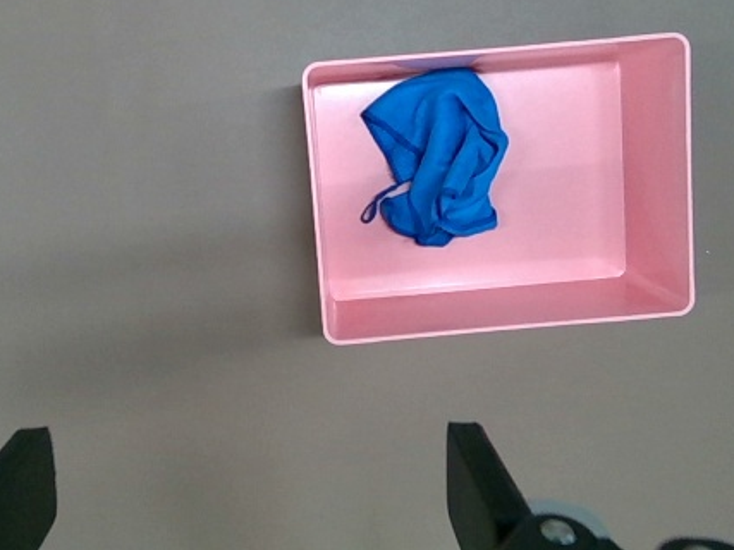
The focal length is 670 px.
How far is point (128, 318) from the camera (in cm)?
67.4
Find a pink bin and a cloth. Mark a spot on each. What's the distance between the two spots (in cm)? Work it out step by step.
Pink bin: at (659, 176), depth: about 60.0 cm
Cloth: at (437, 155), depth: about 61.1 cm
Offset in the image plane: about 20.1 cm
Depth offset = 61.1 - 60.0 = 1.1 cm
Straight-line distance = sqrt(offset in the image plane^2 + depth offset^2) = sqrt(20.1^2 + 1.1^2) = 20.1 cm
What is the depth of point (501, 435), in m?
0.69
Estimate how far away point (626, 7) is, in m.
0.64
